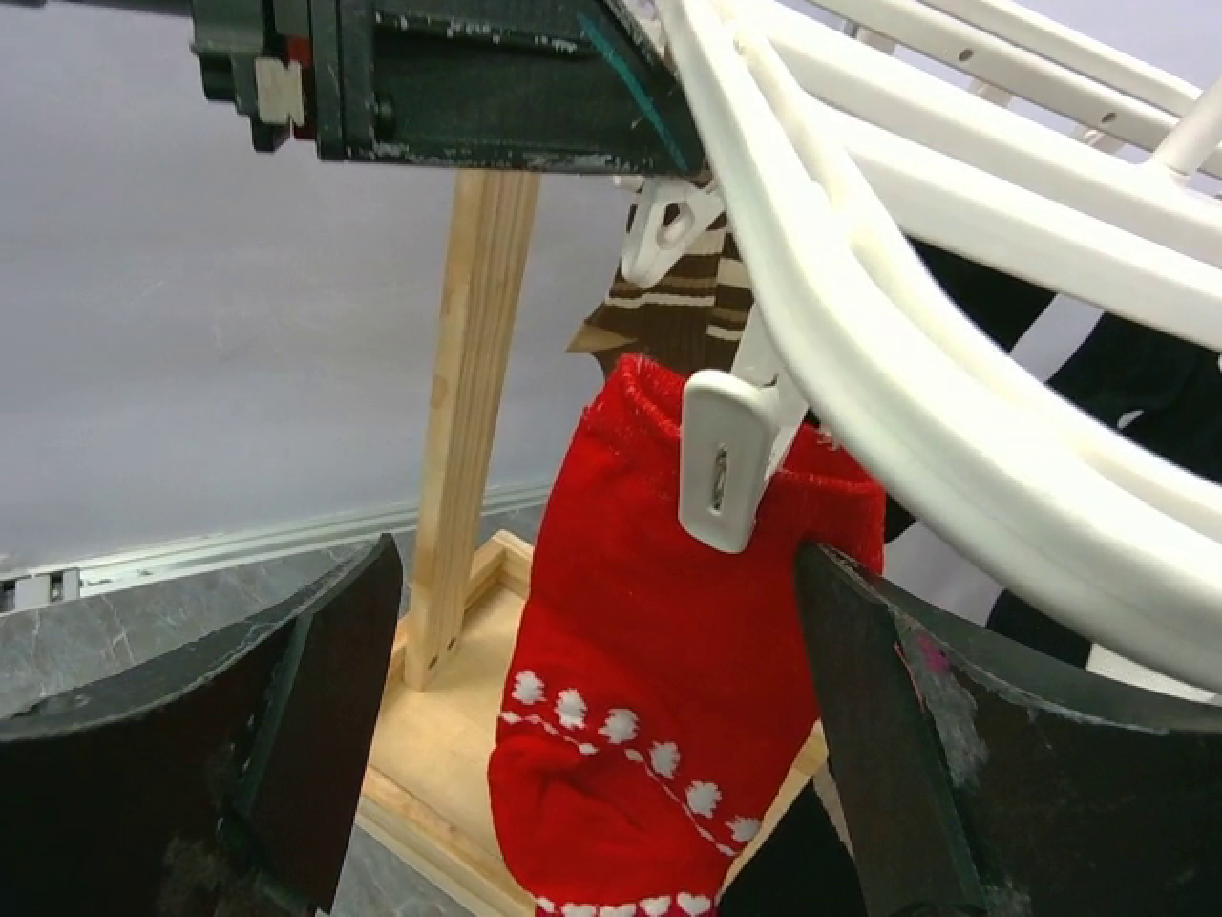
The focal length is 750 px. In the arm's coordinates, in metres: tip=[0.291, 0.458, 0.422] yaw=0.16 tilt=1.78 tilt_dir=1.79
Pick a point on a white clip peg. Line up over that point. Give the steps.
White clip peg: pixel (728, 459)
Where the gripper would land: (597, 564)
Offset right in the picture ~ 0.015 m
Offset up in the picture ~ -0.002 m
Picture right, in the arm's axes = (cos(yaw), sin(yaw)) = (cos(0.16), sin(0.16)) = (0.987, 0.159)
Picture up, in the arm's axes = (-sin(yaw), cos(yaw)) = (-0.159, 0.987)
Move = offset right * picture right + offset up * picture up = 0.015 * (0.987, 0.159) + (-0.002) * (-0.159, 0.987) = (0.015, 0.000) m
New position = tip + move = (0.291, 0.458) + (0.015, 0.000) = (0.306, 0.458) m
Length of the move = sqrt(0.015**2 + 0.000**2) = 0.015 m
Lined up already (within 0.02 m)? 0.015 < 0.02, so yes
